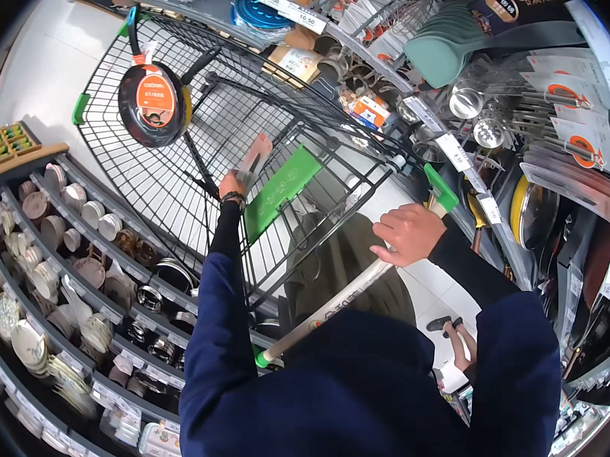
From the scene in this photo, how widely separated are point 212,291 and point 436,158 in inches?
39.35

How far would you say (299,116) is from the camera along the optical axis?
0.777 meters

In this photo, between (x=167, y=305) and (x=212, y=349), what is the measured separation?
100.8cm

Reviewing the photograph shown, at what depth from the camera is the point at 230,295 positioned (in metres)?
0.364

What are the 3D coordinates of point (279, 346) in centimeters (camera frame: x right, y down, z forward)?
(-5.4, 24.5, 44.3)

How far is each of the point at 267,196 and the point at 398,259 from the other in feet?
1.317

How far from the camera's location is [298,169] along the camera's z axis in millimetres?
581

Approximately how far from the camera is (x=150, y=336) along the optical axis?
818mm

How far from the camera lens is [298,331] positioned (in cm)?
43.0

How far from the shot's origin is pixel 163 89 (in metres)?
0.499

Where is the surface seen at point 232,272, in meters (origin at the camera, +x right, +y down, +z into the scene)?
(-0.135, 0.080, 0.416)

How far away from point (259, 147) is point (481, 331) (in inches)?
29.79

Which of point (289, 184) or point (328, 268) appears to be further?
point (328, 268)

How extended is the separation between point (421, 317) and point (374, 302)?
69.26 inches

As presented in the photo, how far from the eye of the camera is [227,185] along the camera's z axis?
0.604 m

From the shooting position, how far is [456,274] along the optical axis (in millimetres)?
303

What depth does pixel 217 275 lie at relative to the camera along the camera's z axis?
1.243 ft

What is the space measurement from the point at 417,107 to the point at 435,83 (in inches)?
2.68

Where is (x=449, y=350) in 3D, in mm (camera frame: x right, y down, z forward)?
(1805, 1514, 2249)
